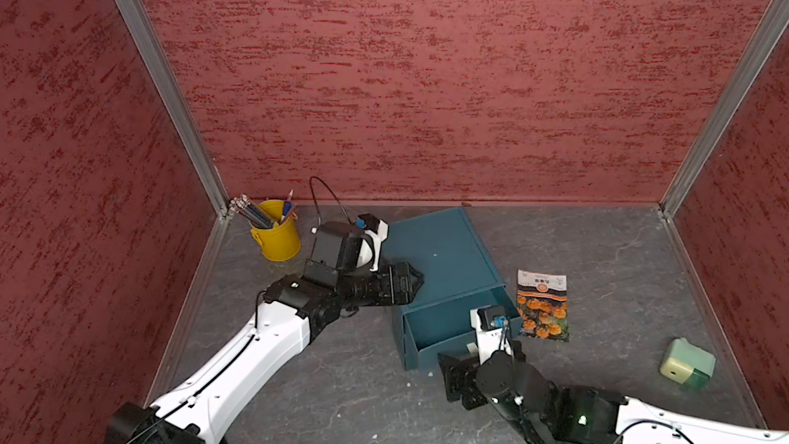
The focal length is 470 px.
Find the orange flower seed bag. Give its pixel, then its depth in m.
(542, 297), 1.057 m
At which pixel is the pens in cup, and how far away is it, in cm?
(240, 204), 98.5 cm
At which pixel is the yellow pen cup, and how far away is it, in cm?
(277, 243), 105.4 cm
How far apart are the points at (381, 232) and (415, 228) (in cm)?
13.8
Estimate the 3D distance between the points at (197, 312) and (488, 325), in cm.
71.6
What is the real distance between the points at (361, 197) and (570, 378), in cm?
69.5
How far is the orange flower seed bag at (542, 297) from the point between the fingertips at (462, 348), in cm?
36.5
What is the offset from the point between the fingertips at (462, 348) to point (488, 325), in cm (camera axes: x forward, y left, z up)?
-12.0, -2.6, 5.7
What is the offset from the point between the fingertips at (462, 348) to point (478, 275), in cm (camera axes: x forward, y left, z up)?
6.5, -3.2, 11.4
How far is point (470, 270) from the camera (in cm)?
82.1
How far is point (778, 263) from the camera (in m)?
0.900
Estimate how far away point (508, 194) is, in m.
1.253
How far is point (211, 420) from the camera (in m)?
0.443
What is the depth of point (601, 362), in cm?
95.7
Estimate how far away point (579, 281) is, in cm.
108.9
